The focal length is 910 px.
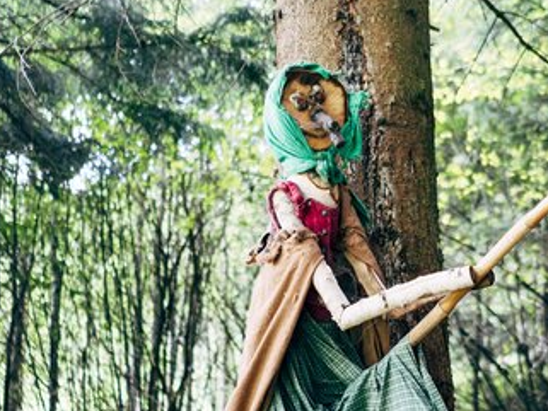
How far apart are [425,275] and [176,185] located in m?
4.93

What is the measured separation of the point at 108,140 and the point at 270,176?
2343 mm

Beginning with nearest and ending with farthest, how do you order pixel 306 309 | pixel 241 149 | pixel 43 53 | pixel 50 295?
1. pixel 306 309
2. pixel 43 53
3. pixel 50 295
4. pixel 241 149

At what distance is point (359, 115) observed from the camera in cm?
280

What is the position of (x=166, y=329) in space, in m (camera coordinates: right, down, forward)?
(-0.83, 0.98, 7.16)

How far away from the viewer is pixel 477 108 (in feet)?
33.9

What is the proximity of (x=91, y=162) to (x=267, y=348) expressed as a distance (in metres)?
4.29

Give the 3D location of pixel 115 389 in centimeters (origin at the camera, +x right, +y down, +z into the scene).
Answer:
(-124, 145, 721)

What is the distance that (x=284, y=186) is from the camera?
8.75 ft

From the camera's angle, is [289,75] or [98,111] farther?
[98,111]

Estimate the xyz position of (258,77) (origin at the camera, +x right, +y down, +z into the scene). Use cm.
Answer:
(-8, -78, 579)

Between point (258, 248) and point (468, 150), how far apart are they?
322 inches

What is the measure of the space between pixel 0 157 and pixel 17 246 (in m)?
0.66

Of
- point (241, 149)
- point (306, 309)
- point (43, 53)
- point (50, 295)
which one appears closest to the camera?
point (306, 309)

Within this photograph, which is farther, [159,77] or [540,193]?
[540,193]

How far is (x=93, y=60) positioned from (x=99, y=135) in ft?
2.26

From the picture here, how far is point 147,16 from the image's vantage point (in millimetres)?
6387

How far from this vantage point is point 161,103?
669 centimetres

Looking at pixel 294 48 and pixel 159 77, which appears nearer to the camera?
pixel 294 48

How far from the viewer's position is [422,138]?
2.92 metres

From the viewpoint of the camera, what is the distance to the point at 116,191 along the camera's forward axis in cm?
717

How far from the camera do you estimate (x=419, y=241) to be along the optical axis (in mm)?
2793

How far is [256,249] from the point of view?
2.68m
